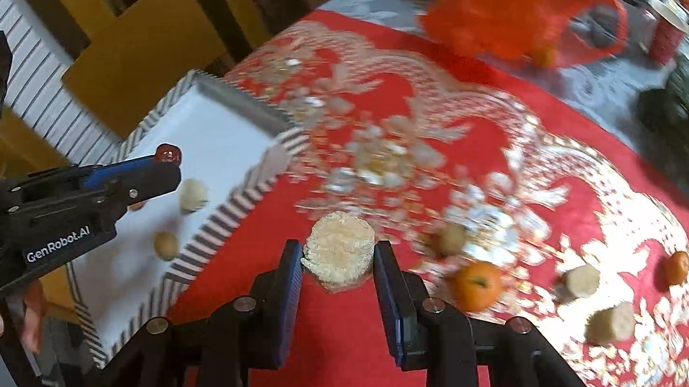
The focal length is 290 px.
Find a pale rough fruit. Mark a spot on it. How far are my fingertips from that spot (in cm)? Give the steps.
Where the fingertips would meet: at (337, 252), depth ≈ 12.9 cm
Pale rough fruit: at (340, 242), depth ≈ 11.9 cm
Forward = object depth − fingertip depth = 11.9 − 12.9 = -1.0 cm
Right of the fingertips ≈ 0.1 cm
Down from the fingertips ≈ -0.7 cm
Distance = √(forward² + right² + down²) = √((-1.0)² + 0.1² + (-0.7)²) = 1.2 cm
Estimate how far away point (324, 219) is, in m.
0.125
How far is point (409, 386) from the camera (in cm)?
15.6
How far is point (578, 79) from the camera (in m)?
0.247
